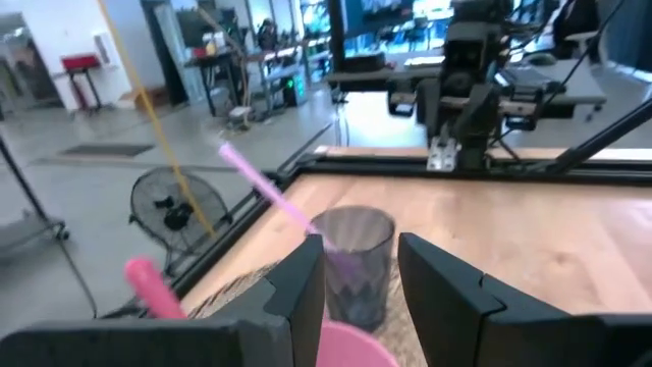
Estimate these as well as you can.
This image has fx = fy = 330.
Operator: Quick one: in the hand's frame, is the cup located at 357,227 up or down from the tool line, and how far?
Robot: 11.0 cm down
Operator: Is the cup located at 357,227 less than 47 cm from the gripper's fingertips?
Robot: yes
